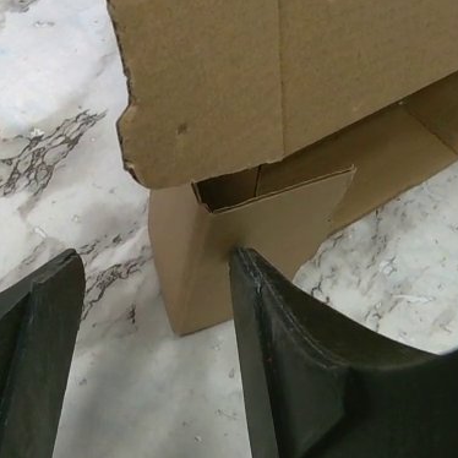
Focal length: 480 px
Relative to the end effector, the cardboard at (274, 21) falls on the right.
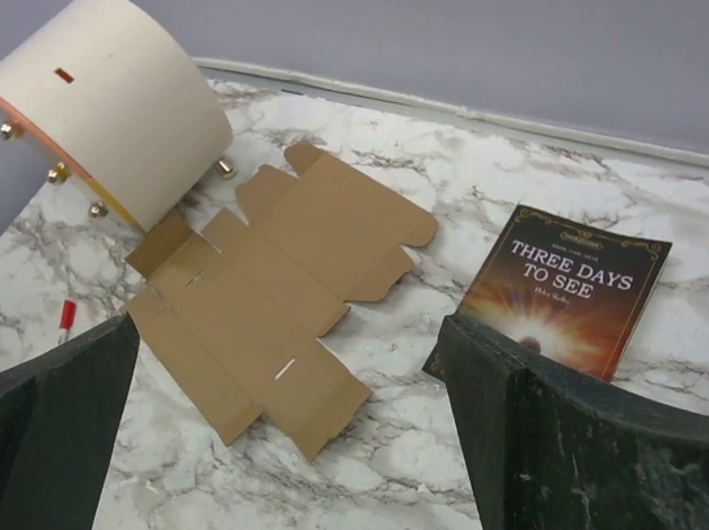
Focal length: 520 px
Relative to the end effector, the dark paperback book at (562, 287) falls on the right.
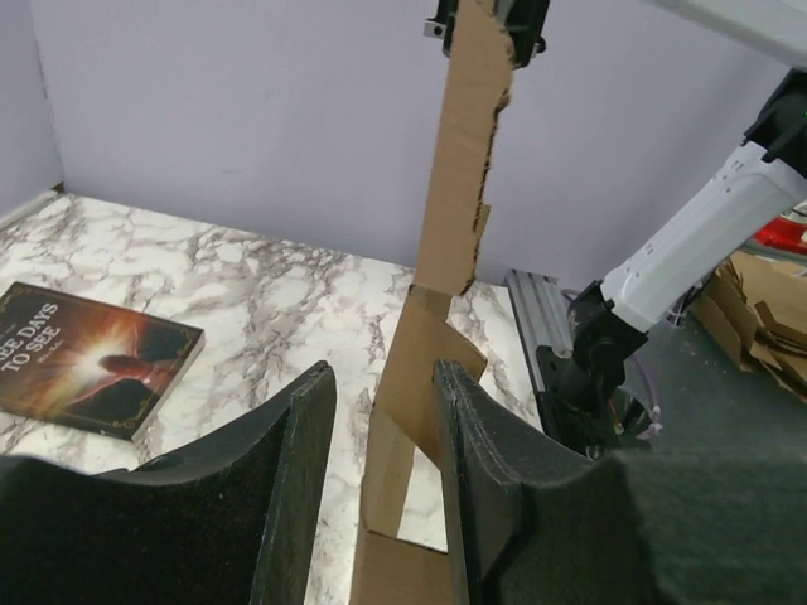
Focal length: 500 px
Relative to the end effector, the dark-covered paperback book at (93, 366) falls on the left.
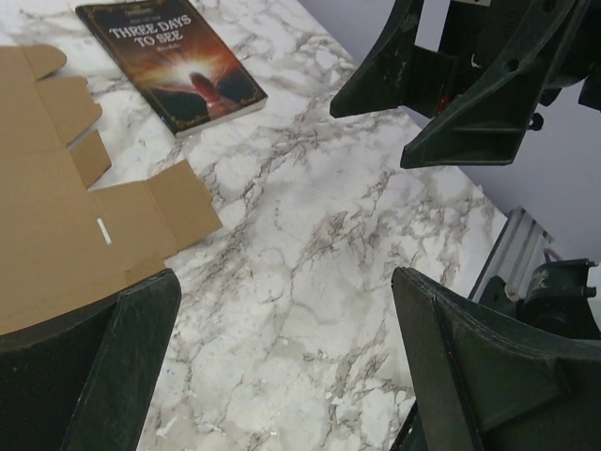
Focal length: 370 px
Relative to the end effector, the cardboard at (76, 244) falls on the left.
